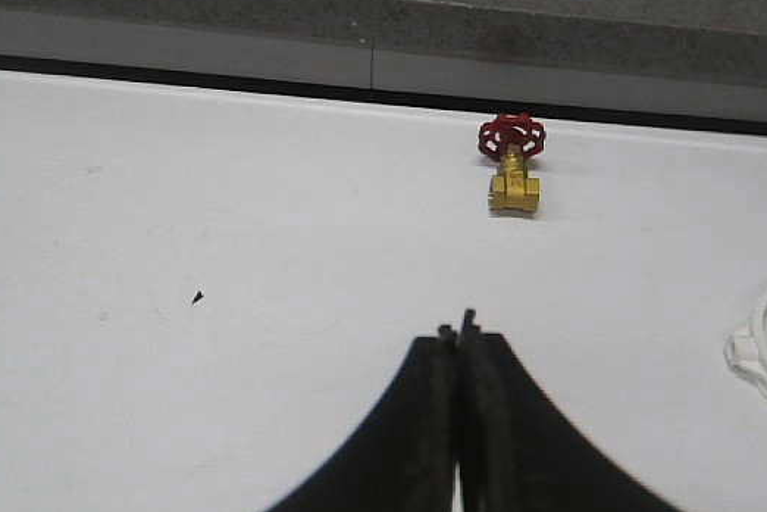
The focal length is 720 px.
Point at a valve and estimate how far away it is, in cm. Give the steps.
Position in the image: (509, 139)
Endpoints: (512, 115), (512, 208)
Span in the image = 208 - 115 = 93 px
Actual span ≈ 7.1 cm
Distance from the camera = focal length · actual span / span in the image = 720 · 7.1 / 93 = 55.0 cm
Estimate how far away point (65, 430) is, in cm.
36.2
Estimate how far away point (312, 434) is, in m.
0.375
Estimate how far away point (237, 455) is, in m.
0.362
